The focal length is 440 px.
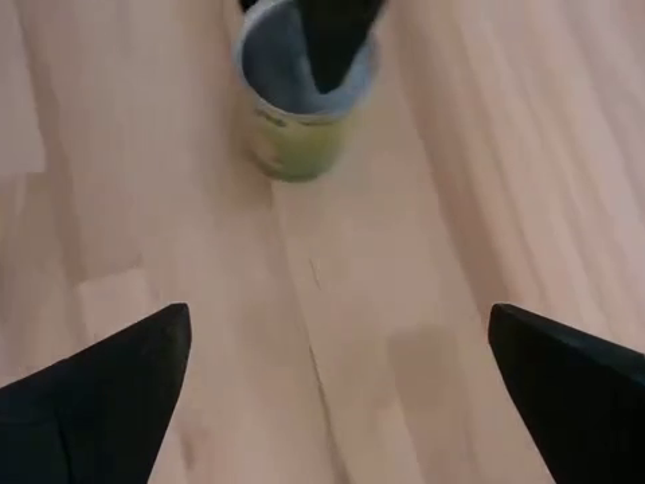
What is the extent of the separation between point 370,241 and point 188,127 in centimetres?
14.6

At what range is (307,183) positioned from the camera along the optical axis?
0.976 ft

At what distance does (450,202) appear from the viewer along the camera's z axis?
12.08 inches

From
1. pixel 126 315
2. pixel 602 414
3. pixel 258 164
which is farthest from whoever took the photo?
pixel 258 164

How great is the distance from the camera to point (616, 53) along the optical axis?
0.343 meters

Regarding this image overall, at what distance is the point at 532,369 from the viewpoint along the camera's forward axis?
9.2 cm

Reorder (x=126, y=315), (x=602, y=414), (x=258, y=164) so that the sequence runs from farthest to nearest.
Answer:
(x=258, y=164), (x=126, y=315), (x=602, y=414)

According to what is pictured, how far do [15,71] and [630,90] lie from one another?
44.6 centimetres

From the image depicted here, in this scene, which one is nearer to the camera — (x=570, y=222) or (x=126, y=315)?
(x=126, y=315)

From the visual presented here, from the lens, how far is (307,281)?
28.6 centimetres

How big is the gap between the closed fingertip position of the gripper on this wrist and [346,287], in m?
0.180

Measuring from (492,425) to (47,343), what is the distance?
0.941ft

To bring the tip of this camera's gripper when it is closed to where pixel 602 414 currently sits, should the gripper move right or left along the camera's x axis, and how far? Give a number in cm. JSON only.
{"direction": "right", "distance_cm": 4.1}

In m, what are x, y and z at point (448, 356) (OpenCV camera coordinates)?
(0.082, 0.075, 0.289)

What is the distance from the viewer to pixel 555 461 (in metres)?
0.086

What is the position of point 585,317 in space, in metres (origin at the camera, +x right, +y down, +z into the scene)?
(0.180, 0.052, 0.304)

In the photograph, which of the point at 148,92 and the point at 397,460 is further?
the point at 148,92

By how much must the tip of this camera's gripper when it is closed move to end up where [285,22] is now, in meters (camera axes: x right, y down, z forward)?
(-0.025, -0.129, 0.107)

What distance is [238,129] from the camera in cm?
29.9

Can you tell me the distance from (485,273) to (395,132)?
4.56 inches

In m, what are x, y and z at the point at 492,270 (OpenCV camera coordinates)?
(0.116, 0.020, 0.302)

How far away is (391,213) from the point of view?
11.84 inches

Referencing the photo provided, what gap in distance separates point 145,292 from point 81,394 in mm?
226

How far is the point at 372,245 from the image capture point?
0.295m

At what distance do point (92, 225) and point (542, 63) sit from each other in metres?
0.343

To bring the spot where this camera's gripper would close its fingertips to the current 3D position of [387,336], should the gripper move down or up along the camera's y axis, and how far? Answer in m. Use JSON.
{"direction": "down", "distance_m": 0.042}

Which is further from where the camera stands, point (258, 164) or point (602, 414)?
point (258, 164)
